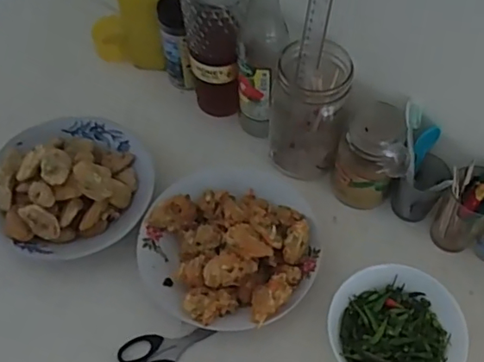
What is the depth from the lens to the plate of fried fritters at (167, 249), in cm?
62.4
